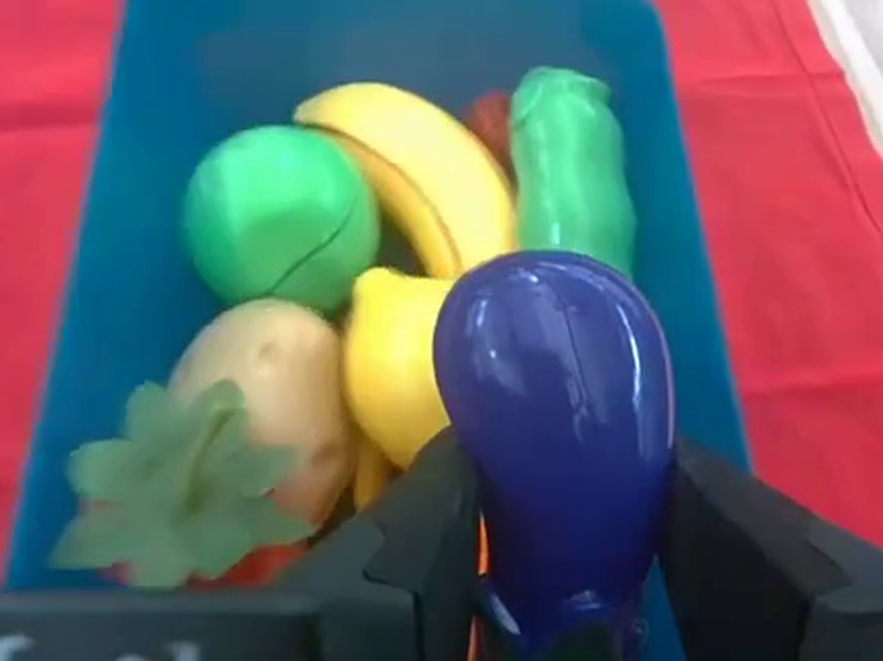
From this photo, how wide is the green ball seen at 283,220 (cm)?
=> About 4.7cm, judging by the image.
